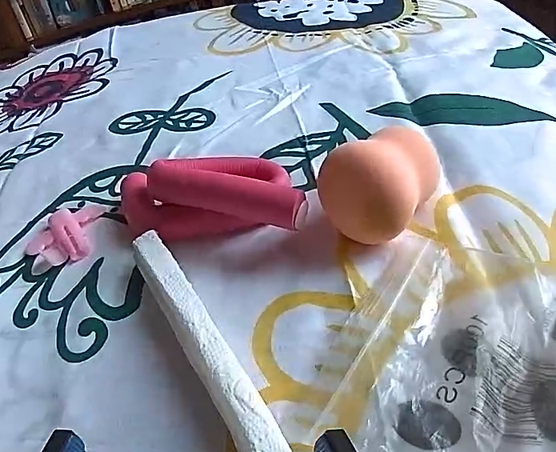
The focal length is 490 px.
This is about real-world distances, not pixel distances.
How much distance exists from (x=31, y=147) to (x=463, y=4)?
1.291ft

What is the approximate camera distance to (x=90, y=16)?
57.16 inches

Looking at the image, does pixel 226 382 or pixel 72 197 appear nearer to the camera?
pixel 226 382

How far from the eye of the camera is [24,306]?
0.189 m

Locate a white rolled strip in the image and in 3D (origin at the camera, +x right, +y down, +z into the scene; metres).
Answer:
(208, 340), at (-0.022, 0.036, 0.151)

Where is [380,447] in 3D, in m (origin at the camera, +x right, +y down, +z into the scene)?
(0.031, 0.061, 0.127)

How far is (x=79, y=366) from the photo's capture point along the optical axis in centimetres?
16.1

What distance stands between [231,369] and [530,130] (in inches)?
7.96

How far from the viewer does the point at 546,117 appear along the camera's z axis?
0.247 m

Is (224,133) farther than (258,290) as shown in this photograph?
Yes

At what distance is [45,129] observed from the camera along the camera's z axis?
0.320m

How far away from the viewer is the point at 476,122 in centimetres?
24.5

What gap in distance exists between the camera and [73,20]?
1.454 meters

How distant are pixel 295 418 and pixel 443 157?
14.5 centimetres

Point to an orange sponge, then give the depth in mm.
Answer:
(376,188), 170 mm

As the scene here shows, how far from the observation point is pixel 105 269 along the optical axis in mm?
198

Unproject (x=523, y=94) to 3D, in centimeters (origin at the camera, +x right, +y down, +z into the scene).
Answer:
(15.1, -8.5, 26.9)

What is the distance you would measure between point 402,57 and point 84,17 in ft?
4.796

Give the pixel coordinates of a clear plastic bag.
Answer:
(520, 380)

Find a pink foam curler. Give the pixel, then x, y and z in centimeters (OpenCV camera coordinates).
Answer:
(216, 204), at (-2.3, -0.8, 18.9)

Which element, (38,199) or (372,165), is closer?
(372,165)
